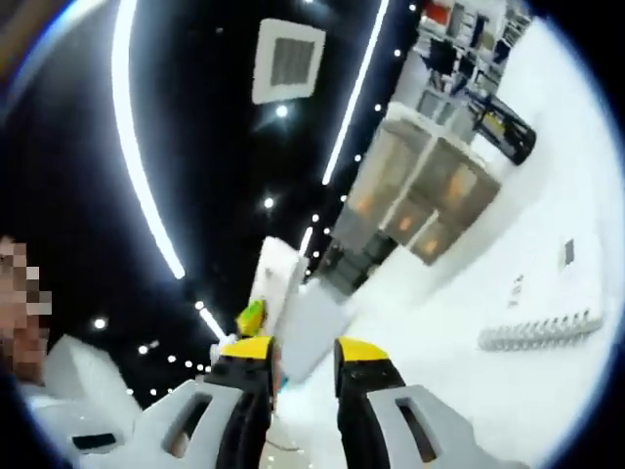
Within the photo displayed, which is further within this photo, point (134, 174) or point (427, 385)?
point (134, 174)

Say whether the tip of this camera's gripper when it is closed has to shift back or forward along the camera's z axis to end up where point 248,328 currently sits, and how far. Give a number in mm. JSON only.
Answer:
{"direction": "forward", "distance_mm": 94}

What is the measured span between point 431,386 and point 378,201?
24.5 cm

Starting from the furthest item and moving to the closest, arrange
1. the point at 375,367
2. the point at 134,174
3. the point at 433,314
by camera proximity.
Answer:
the point at 134,174 → the point at 433,314 → the point at 375,367

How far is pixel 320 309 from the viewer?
31.59 inches

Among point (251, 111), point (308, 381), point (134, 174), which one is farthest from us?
point (251, 111)

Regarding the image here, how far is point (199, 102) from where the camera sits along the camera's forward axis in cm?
157.2

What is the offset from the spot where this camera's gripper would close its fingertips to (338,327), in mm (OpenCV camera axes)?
(117, 292, 652)

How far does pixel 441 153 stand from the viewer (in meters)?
0.255

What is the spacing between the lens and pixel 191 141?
1832mm

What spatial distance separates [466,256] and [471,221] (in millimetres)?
78

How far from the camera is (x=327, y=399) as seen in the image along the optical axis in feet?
1.026

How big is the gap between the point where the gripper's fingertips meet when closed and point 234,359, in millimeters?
65

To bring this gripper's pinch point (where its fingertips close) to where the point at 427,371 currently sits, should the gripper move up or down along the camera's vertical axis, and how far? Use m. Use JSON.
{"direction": "down", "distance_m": 0.078}

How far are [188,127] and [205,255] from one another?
6.996 feet

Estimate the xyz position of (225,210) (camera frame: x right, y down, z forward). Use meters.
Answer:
(-1.238, -0.475, 2.948)

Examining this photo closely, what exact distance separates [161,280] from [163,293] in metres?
0.350

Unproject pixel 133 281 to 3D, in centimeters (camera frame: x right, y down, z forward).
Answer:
(-256.2, 59.2, 222.0)

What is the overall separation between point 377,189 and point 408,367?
23.9 cm

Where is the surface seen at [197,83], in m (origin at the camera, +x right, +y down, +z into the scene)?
(-1.094, -1.592, 1.403)

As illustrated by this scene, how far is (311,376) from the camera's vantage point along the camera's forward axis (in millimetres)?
611

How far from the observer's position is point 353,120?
12.043ft

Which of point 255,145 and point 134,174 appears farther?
point 255,145

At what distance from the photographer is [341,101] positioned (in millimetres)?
2952

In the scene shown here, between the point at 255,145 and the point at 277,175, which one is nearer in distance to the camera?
the point at 255,145

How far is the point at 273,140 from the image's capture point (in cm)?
268.8

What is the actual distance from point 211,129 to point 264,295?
2.366 meters
